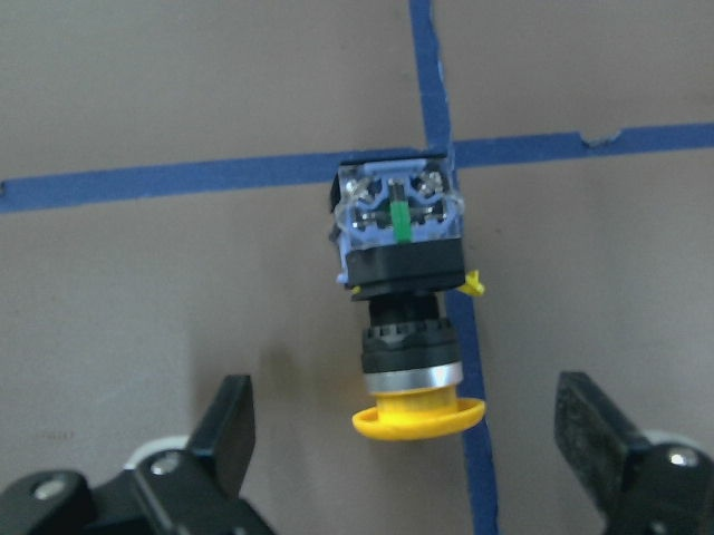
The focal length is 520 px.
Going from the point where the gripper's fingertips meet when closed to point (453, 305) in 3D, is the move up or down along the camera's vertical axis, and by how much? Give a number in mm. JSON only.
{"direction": "up", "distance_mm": 25}

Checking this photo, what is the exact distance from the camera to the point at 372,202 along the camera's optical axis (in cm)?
14.5

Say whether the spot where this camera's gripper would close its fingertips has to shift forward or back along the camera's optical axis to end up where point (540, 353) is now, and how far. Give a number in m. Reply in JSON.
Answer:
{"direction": "forward", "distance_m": 0.020}

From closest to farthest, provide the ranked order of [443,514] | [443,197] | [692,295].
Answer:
[443,197] < [443,514] < [692,295]

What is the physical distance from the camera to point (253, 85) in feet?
0.560

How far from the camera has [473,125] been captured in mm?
182

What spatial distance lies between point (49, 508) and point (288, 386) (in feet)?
0.265

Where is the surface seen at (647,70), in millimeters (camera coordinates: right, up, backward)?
(106, 74, -196)

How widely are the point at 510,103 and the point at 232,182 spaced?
3.96 inches

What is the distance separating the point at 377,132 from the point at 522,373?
9.6cm

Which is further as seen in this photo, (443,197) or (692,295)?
(692,295)

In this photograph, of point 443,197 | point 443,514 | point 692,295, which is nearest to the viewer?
point 443,197

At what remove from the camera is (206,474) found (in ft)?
0.332

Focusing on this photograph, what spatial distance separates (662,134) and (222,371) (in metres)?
0.178

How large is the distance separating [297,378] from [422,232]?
61 millimetres

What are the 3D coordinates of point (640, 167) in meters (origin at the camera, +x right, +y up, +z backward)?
(0.101, 0.036, -0.192)

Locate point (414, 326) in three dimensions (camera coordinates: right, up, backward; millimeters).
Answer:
(13, -16, -142)

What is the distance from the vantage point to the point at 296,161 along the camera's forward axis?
0.560ft

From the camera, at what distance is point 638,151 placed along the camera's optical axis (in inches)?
7.57

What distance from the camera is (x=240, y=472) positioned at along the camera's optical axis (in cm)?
13.1

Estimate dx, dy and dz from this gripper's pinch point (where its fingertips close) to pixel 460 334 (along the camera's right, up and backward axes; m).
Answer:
(0.020, 0.016, -0.016)

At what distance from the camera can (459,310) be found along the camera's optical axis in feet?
0.575

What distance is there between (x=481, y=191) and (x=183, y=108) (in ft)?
0.335

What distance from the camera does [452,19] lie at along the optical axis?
0.604 ft

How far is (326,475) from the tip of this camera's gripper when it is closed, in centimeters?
3.6

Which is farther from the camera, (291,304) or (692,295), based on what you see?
(692,295)
